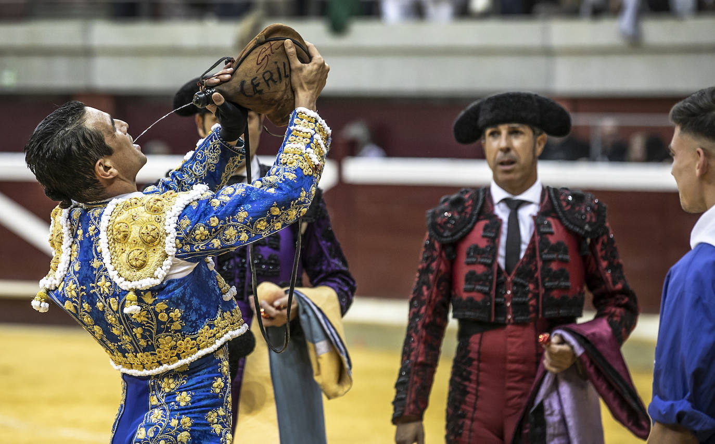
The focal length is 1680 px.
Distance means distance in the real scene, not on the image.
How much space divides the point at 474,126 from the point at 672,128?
12738 millimetres

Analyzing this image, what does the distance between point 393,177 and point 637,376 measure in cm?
441

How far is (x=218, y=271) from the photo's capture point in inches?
215

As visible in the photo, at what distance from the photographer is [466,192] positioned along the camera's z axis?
19.6 ft

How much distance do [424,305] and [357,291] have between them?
1096cm

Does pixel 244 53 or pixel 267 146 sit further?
pixel 267 146

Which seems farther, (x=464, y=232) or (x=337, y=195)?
(x=337, y=195)

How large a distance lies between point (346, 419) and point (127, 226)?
281 inches

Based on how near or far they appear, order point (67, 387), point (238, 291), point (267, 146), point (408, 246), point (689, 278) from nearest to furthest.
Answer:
point (689, 278)
point (238, 291)
point (67, 387)
point (408, 246)
point (267, 146)

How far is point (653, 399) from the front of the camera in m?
3.63

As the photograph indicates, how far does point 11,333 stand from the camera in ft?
54.3

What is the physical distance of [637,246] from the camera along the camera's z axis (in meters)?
15.0

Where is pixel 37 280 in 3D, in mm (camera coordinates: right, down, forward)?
(-3222, 587, 16922)

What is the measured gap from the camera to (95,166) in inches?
149

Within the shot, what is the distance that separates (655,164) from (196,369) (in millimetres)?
12312

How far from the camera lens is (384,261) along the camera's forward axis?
1656 centimetres

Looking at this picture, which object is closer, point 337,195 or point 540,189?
point 540,189

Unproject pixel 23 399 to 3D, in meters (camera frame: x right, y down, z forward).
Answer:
(-2.33, 1.24, 11.69)

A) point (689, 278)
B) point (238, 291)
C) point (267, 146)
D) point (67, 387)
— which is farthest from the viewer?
point (267, 146)

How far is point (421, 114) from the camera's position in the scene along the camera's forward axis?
24.4 meters

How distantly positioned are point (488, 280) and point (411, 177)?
10835 mm

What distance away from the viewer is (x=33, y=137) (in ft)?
12.4

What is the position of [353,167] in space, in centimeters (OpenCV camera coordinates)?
(-4, -54, 1667)
